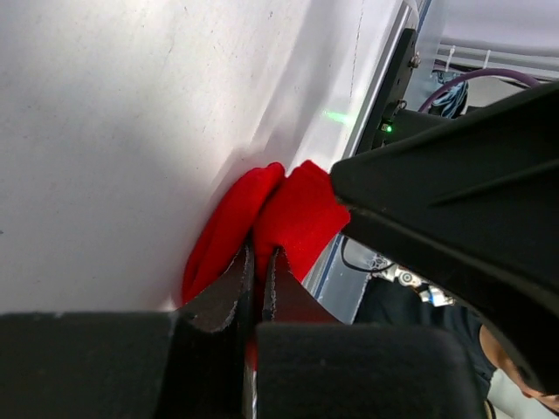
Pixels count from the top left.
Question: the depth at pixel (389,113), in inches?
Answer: Close to 12.0 inches.

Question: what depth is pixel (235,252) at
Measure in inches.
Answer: About 5.3 inches from the camera.

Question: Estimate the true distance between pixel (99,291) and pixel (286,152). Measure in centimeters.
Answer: ~11.5 centimeters

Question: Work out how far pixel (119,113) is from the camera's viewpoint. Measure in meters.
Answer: It's roughly 0.085 meters from the lens.

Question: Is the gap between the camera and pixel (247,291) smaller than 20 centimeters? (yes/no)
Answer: yes

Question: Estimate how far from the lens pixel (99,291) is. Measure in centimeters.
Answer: I'd say 9.8 centimeters.

